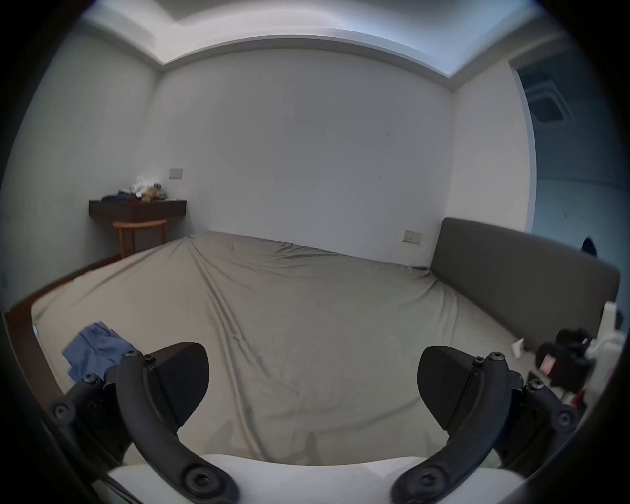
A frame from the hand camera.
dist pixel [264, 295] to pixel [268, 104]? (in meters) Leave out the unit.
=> 1.51
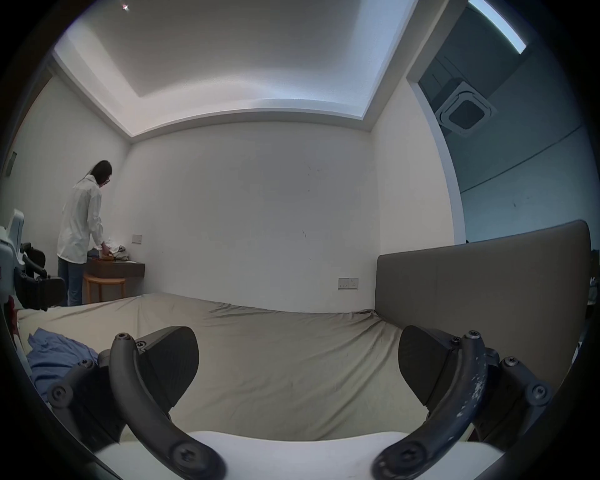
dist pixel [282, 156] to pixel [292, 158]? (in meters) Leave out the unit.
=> 0.10
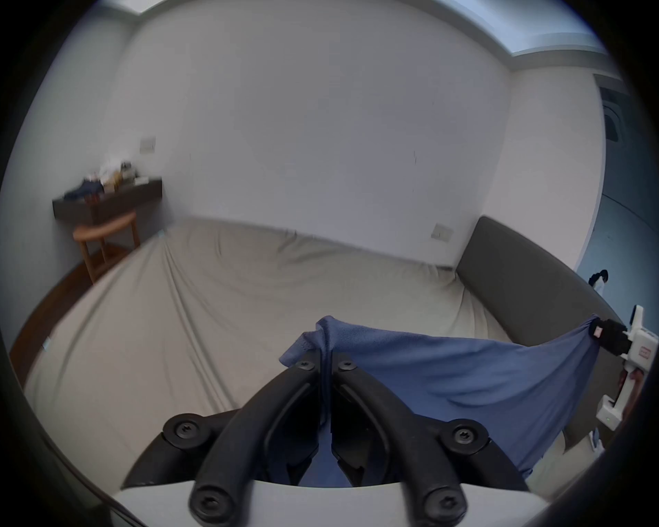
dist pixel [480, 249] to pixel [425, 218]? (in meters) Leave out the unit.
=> 0.47
